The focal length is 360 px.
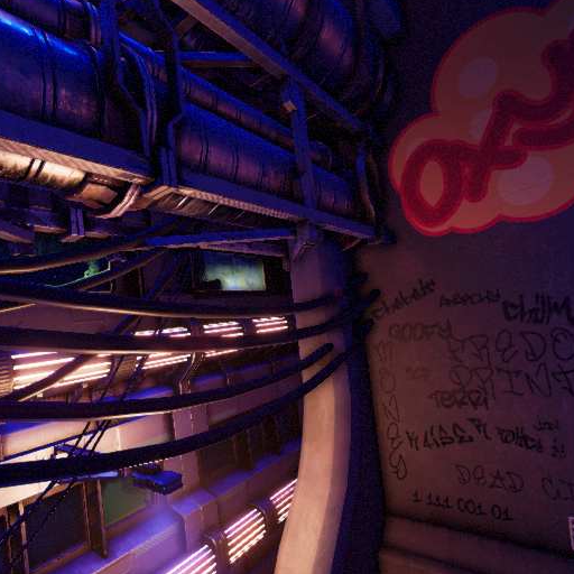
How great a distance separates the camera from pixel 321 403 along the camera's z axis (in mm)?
7276

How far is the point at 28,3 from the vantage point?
3.78m

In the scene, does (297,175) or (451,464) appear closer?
(297,175)

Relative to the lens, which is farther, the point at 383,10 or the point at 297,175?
the point at 383,10

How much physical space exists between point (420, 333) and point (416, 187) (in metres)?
3.17

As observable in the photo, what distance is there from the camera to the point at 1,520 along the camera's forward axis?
5806mm

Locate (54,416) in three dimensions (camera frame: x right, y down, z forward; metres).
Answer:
(-2.12, 1.19, 3.29)

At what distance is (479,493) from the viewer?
695 centimetres

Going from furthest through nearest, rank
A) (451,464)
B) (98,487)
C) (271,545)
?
(271,545) > (451,464) > (98,487)

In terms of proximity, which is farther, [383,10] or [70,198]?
[383,10]

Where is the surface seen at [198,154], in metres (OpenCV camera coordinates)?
(-1.00, -1.51, 4.25)

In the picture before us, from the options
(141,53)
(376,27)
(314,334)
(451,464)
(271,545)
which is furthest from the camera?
(271,545)

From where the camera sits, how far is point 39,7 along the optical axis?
12.6ft

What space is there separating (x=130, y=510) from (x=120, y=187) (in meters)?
6.91

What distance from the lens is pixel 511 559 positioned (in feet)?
21.0

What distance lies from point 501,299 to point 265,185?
5.02m

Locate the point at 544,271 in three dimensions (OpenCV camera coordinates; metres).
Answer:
(4.67, -0.26, 6.37)

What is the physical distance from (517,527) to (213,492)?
255 inches

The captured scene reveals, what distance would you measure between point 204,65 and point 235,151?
184cm

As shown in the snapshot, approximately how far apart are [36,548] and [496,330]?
9197 mm

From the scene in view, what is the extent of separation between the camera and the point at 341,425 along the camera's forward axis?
697 cm

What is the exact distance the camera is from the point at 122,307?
3.75 meters

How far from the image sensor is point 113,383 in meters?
6.91
